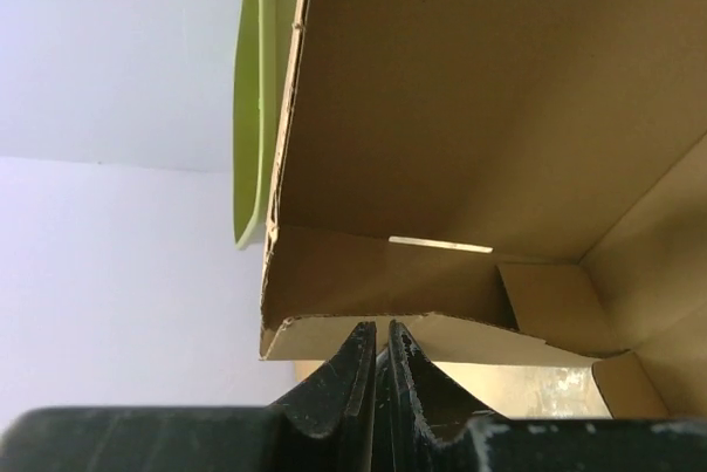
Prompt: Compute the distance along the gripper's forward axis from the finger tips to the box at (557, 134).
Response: 8.2 centimeters

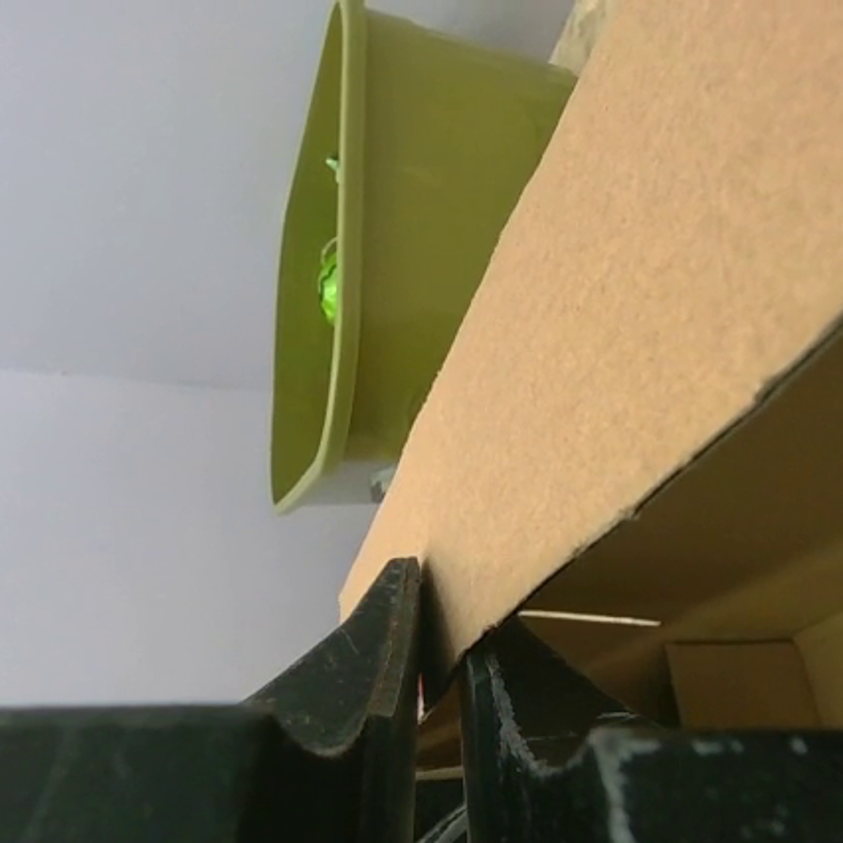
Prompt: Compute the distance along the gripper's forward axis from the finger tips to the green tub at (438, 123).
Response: 31.6 centimeters

